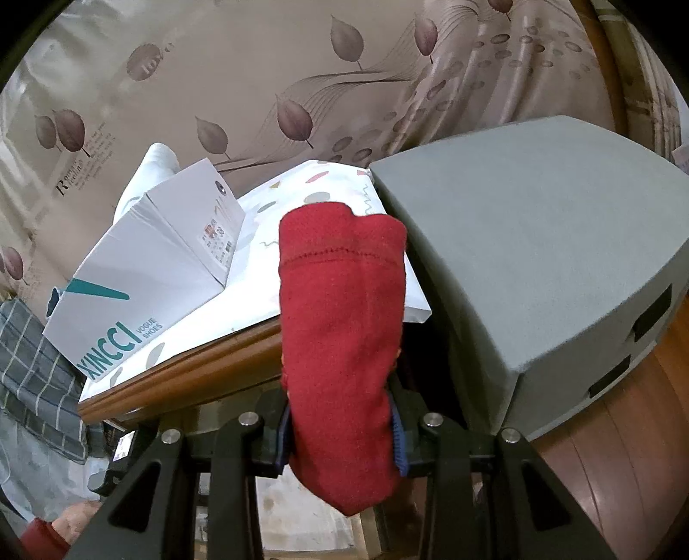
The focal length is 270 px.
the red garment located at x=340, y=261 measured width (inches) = 1.6
